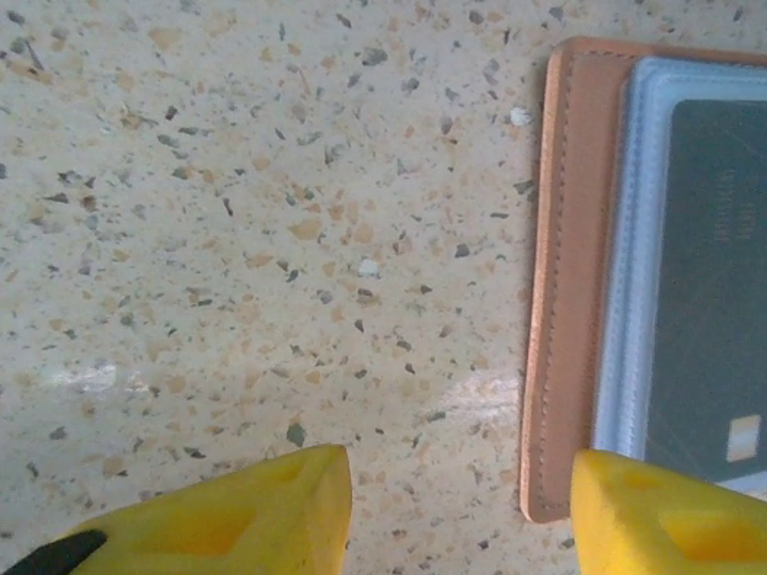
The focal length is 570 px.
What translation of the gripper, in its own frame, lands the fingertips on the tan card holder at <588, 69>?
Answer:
Right by 2.5 centimeters, up by 5.8 centimeters and forward by 5.1 centimeters
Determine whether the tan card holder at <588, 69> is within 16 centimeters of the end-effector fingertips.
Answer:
Yes
